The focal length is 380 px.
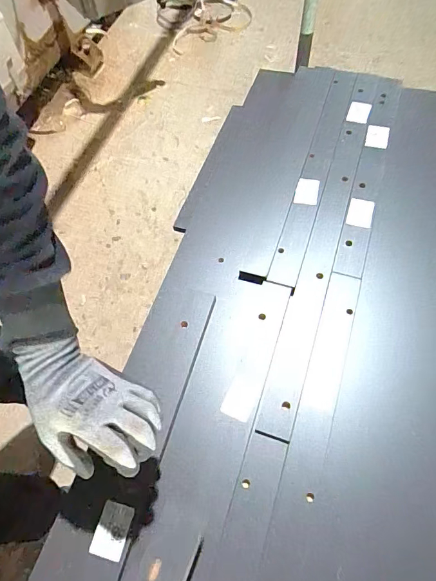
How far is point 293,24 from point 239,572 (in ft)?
7.129

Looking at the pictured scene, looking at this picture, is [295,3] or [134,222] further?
[295,3]

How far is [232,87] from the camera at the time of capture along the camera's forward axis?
1.859 m

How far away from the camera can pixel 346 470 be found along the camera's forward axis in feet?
1.872

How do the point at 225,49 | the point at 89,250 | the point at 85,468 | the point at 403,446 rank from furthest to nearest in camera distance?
the point at 225,49
the point at 89,250
the point at 403,446
the point at 85,468

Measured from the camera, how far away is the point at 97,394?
15.47 inches

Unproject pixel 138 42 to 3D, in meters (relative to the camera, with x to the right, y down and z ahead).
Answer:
(-0.412, -1.293, 2.000)

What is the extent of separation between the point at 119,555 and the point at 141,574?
3.7 cm

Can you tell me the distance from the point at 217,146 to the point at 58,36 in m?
1.284

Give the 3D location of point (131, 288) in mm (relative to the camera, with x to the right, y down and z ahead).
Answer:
(-315, -7, 1387)

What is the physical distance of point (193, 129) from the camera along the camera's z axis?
1723mm

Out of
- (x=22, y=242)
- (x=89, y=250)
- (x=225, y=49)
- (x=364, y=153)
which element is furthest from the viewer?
(x=225, y=49)

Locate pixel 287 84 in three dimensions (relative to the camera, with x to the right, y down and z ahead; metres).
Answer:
(0.170, -0.504, 0.940)

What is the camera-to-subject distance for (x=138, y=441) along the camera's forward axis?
1.245ft

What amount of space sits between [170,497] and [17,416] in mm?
896

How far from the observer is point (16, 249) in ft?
1.187

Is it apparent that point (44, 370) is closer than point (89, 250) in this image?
Yes

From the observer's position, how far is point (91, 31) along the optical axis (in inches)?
80.49

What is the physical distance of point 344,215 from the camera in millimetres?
682

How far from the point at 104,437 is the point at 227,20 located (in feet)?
7.629

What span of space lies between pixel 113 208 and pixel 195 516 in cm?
129.7

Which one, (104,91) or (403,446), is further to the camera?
(104,91)

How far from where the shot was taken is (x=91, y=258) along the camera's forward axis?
4.705ft
